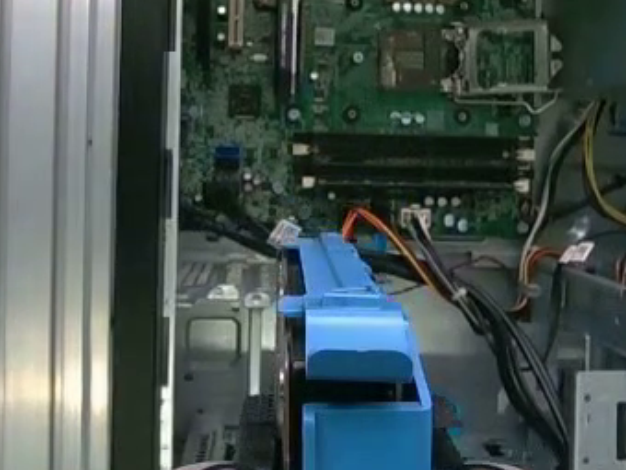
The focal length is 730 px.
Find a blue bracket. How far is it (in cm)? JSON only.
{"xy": [365, 448], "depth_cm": 11.7}
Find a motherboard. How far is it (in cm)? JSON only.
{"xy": [369, 56], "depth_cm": 49.1}
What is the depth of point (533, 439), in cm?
49.0
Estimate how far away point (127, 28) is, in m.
0.327
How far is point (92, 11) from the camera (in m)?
0.502
